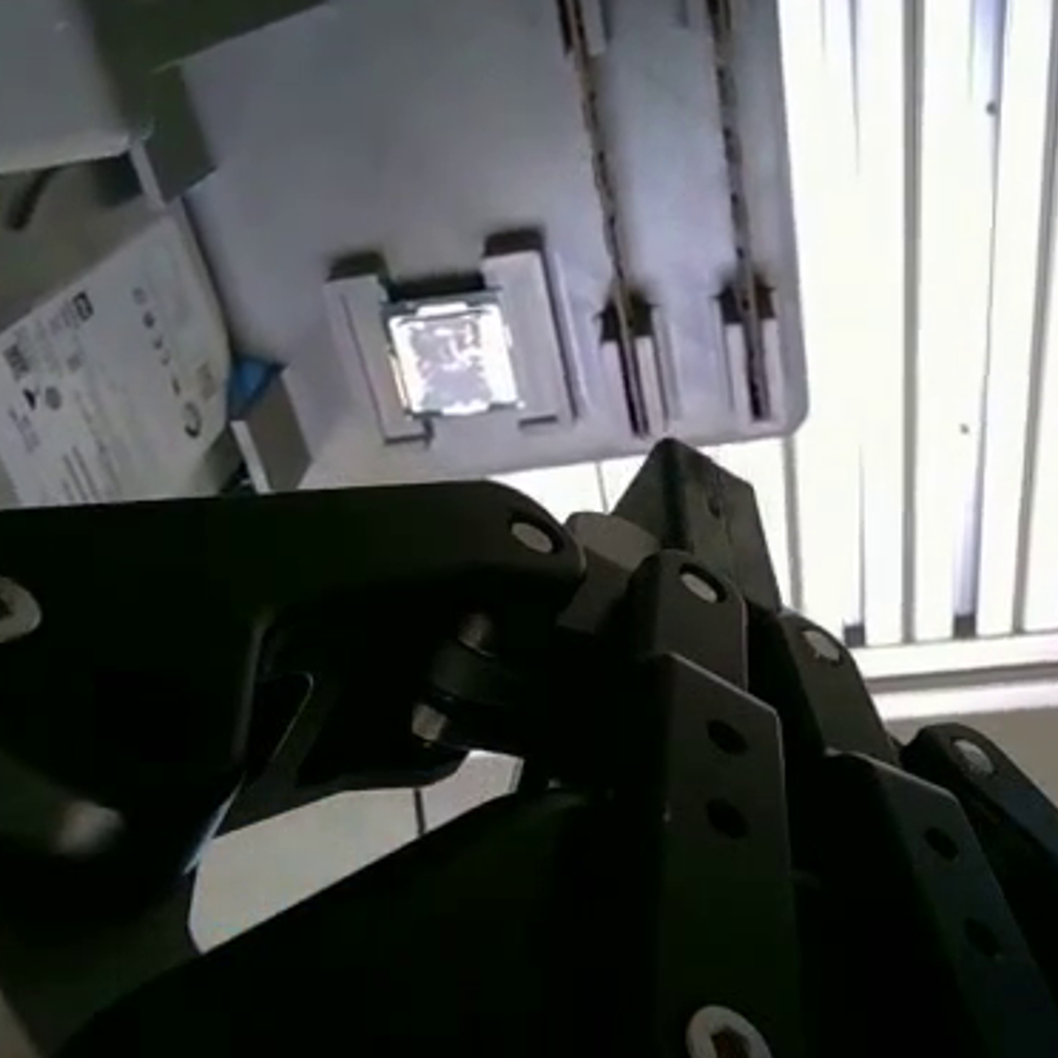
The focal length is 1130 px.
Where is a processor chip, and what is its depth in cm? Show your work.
Location: (453, 345)
Endpoints: (393, 365), (511, 347)
Apparent span = sqrt((511 - 393)^2 + (365 - 347)^2) = 119 px
Actual span: about 3.6 cm
Depth = focal length * actual span / apparent span = 1130 * 3.6 / 119 = 34.2 cm
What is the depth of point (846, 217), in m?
0.326
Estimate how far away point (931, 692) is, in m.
0.420
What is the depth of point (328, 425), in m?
0.354
